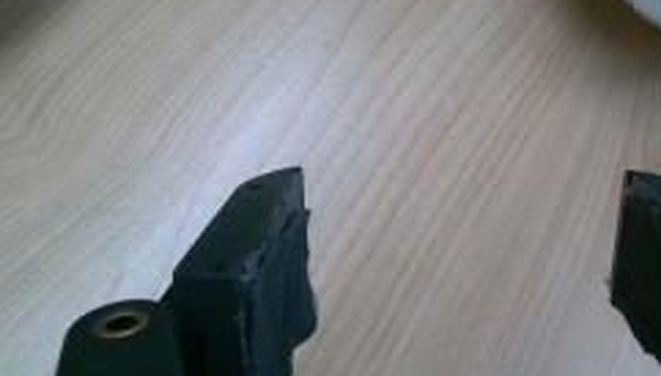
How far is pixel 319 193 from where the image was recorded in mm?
189

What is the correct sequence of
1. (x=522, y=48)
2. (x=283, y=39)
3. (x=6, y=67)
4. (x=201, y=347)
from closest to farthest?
1. (x=201, y=347)
2. (x=6, y=67)
3. (x=283, y=39)
4. (x=522, y=48)

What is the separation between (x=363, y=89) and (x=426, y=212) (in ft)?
0.162

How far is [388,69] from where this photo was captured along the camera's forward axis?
214mm

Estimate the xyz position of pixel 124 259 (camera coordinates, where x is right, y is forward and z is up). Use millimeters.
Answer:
(-56, 170, -20)

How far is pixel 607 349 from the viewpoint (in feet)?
0.604

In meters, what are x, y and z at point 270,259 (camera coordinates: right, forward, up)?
(-0.008, 0.081, -0.010)

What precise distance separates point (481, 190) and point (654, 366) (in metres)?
0.082

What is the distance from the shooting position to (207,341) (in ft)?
0.241

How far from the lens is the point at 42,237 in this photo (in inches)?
6.64

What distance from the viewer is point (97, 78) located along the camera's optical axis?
0.628ft

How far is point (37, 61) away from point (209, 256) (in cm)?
14.2

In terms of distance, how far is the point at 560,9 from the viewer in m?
0.245

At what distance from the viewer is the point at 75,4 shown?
0.201 meters

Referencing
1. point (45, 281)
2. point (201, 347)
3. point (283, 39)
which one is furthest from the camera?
point (283, 39)

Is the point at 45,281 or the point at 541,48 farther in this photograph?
the point at 541,48

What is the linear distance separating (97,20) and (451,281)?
140 millimetres

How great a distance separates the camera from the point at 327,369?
0.166 meters

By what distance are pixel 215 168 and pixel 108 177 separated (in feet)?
0.098

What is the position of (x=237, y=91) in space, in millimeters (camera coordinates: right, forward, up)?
(-29, 199, 31)

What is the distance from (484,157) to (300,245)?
0.125m

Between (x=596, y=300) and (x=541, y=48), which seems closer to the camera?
(x=596, y=300)

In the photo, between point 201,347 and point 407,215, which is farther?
point 407,215
